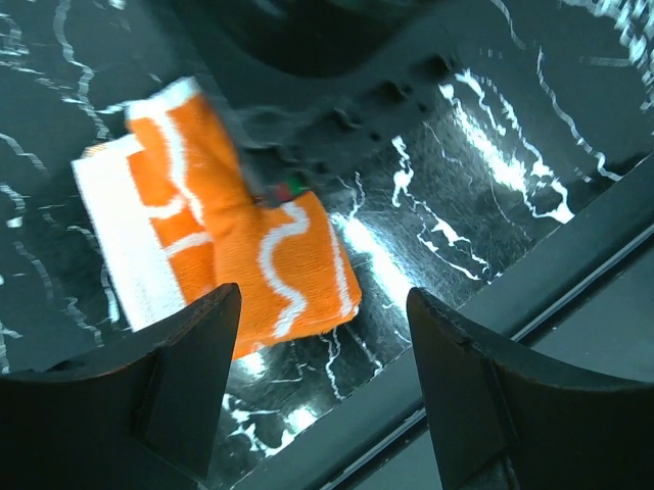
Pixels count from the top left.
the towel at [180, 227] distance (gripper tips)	9.5 centimeters
